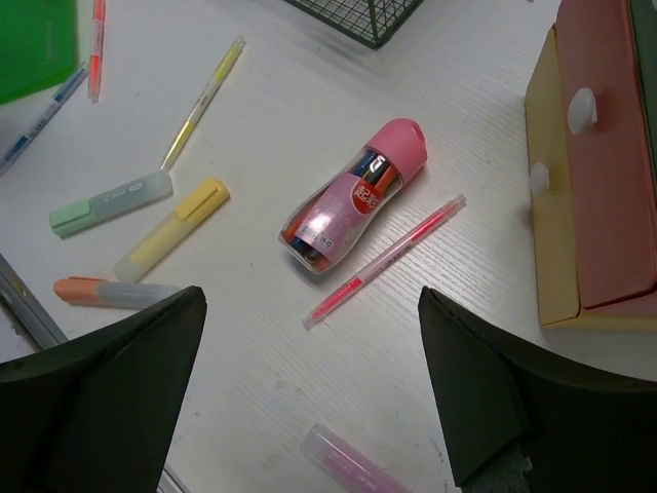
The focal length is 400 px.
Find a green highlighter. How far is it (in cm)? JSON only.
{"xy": [87, 213], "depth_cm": 35.7}
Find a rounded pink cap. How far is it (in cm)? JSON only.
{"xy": [397, 141], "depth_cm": 28.7}
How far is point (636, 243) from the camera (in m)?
0.15
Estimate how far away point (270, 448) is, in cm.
28.6
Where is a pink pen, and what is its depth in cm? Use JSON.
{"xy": [438, 218], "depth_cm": 30.3}
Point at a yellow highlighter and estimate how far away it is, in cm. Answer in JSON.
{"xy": [210, 194], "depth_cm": 33.5}
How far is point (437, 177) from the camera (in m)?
0.32
